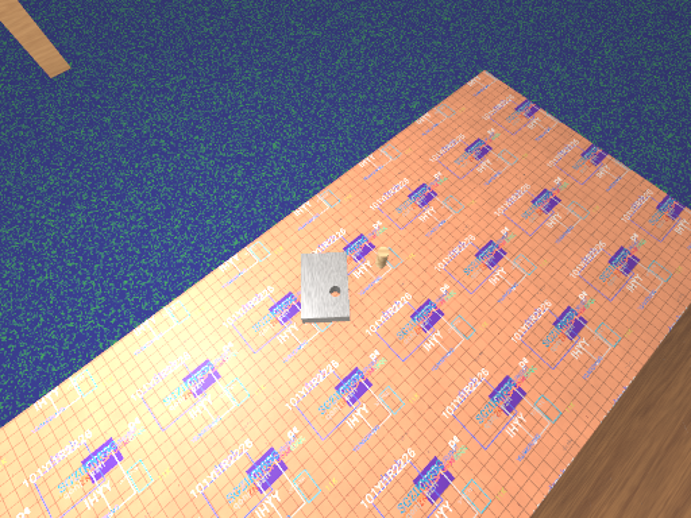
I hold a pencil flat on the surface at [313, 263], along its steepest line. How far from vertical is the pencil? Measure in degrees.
90
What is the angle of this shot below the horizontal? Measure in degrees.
67
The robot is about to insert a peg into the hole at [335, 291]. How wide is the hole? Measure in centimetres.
2
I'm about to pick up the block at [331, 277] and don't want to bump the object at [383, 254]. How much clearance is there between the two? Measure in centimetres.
6
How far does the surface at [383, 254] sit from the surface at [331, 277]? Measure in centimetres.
10
